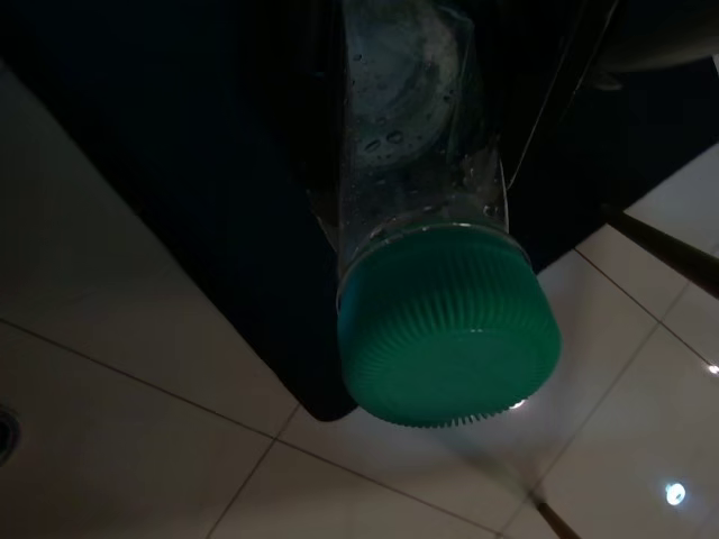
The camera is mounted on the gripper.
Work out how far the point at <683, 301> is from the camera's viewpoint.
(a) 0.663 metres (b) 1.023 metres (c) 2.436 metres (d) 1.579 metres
b

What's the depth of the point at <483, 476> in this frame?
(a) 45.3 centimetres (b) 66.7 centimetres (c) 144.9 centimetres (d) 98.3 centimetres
d

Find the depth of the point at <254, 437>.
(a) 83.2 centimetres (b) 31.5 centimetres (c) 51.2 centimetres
a

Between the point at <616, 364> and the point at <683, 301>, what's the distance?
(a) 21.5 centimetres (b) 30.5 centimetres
a

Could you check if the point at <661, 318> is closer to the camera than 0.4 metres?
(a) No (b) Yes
a

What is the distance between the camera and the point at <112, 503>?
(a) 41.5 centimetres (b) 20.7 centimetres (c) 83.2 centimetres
c

